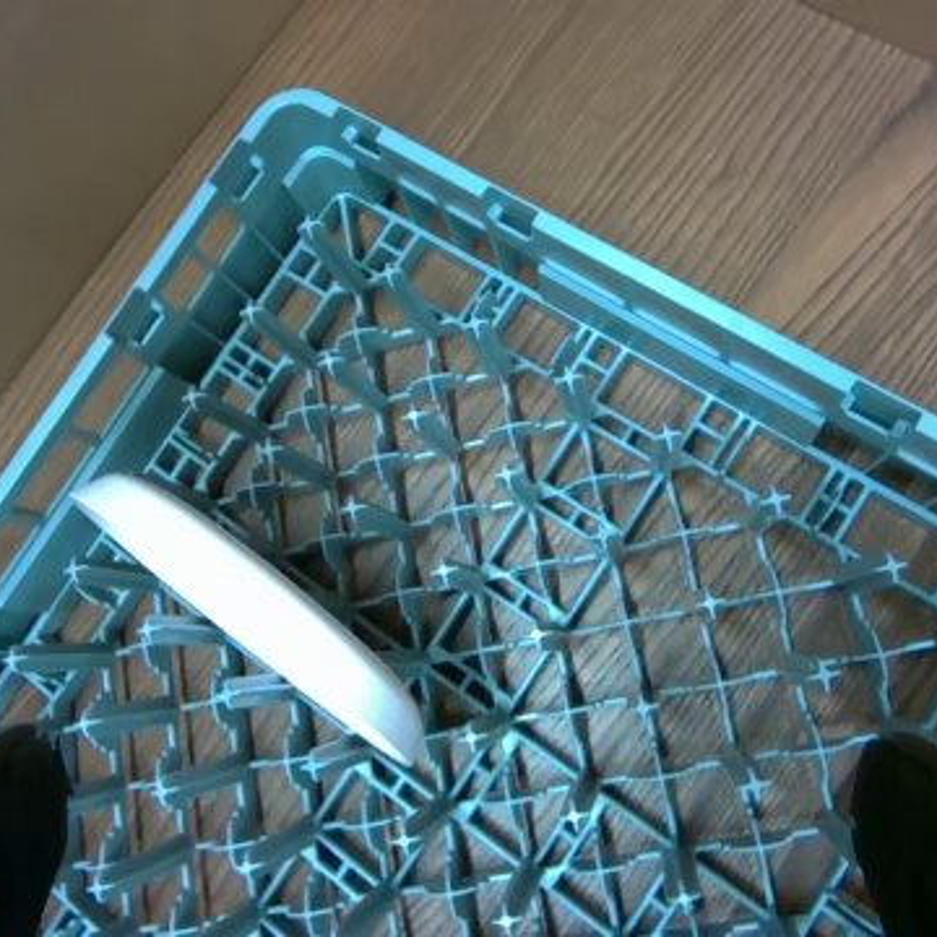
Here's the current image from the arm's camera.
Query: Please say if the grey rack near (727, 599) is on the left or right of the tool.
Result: Easy: right.
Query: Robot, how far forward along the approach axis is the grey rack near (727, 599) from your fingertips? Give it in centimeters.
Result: Approx. 29.4 centimeters.
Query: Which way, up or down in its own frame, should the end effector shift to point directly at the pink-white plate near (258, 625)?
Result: You'd move down.
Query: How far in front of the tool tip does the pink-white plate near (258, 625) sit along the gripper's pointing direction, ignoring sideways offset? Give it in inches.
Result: 7.9 inches or so.
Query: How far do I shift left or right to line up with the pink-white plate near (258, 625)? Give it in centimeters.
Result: Just about 7.9 centimeters left.
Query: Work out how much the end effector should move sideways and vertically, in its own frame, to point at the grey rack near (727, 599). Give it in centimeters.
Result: Go 13.6 centimeters right and 17.1 centimeters down.
